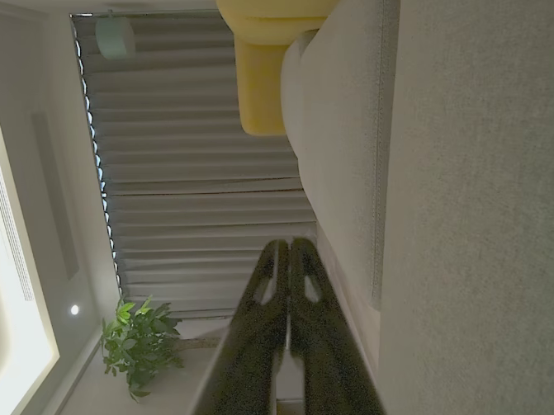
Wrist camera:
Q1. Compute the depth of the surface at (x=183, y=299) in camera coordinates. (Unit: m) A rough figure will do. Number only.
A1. 4.28

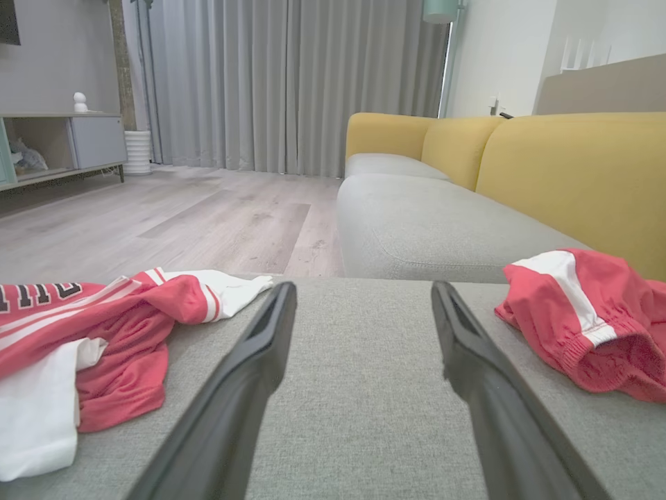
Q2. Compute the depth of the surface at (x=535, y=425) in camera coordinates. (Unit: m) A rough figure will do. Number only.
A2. 0.06

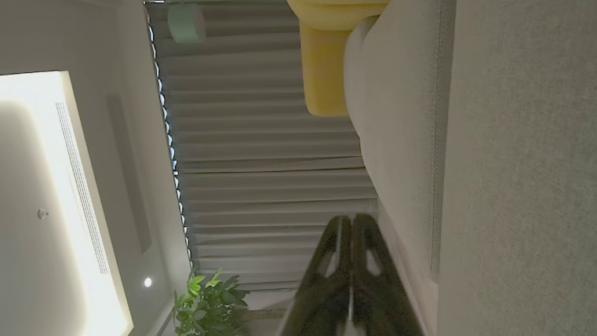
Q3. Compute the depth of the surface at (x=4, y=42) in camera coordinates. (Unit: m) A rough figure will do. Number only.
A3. 2.53

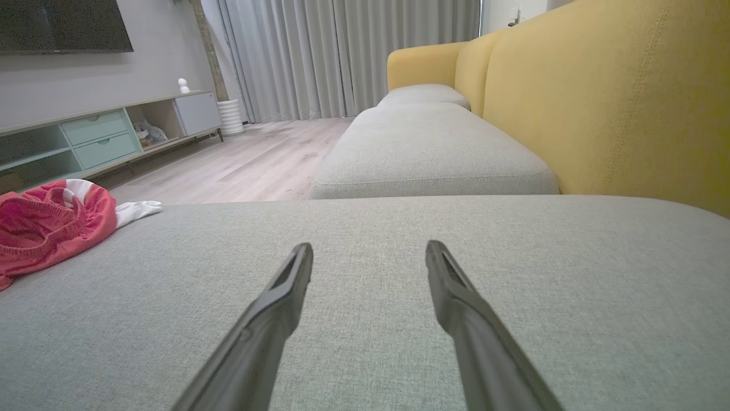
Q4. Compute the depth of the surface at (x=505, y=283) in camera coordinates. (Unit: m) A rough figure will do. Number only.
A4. 0.24

